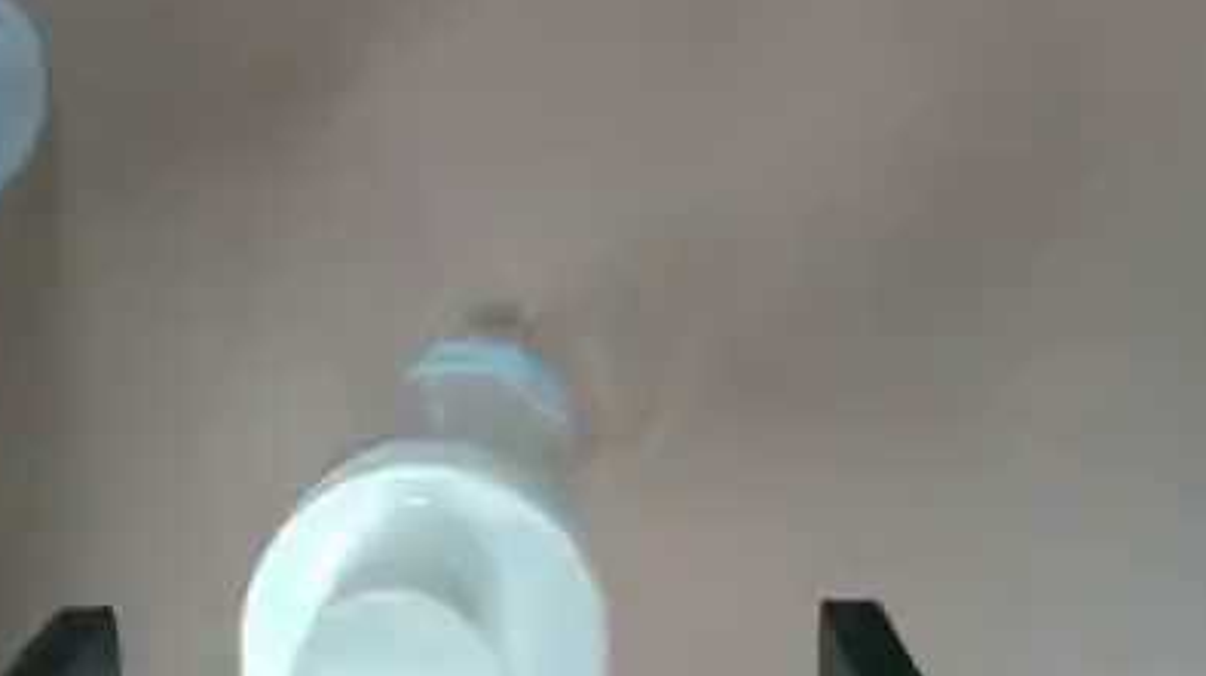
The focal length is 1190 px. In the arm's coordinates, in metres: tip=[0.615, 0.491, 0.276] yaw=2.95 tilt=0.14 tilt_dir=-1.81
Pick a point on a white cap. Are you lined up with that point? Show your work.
White cap: pixel (423, 610)
Going straight down, the gripper lands at: (500, 491)
Gap right in the picture ≈ -0.012 m
Gap up in the picture ≈ -0.016 m
Picture right, in the arm's axes = (cos(yaw), sin(yaw)) = (cos(2.95), sin(2.95)) = (-0.982, 0.190)
Picture up, in the arm's axes = (-sin(yaw), cos(yaw)) = (-0.190, -0.982)
Move = gap right · picture right + gap up · picture up = -0.012 · (-0.982, 0.190) + (-0.016) · (-0.190, -0.982) = (0.015, 0.013) m
Goal = tip + move = (0.615, 0.491) + (0.015, 0.013) = (0.630, 0.504) m
Distance to move = √(0.015² + 0.013²) = 0.01985 m
Lined up (within 0.02 m)? 0.01985 < 0.02, so yes
